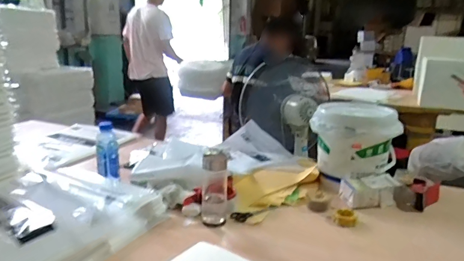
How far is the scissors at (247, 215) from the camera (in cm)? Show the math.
Edge pixels: (230, 214), (277, 207)
Physical size across the line of sight: about 13.5 cm
Size in the image = sqrt((277 - 230)^2 + (214 - 207)^2) = 48 px
Focal length: about 380 px
Distance = focal length * physical size / size in the image = 380 * 13.5 / 48 = 106.9 cm
